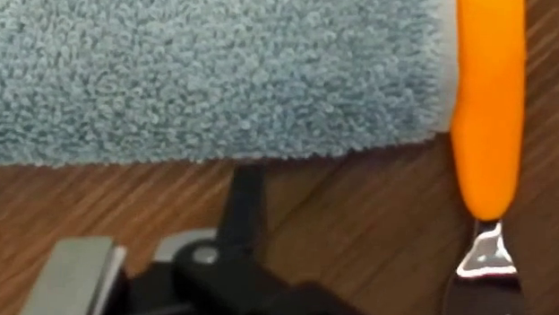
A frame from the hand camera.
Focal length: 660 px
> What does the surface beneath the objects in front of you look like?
It looks like brown wood with visible grain.
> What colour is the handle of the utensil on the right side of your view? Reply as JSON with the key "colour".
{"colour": "orange"}
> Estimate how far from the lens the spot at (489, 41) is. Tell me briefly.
I'd estimate 16.4 centimetres.
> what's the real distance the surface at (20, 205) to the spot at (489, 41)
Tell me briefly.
I get 13.4 centimetres.
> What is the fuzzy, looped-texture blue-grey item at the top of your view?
It is a towel or cloth.
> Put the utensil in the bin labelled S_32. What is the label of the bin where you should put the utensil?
The bin is labelled S_32.
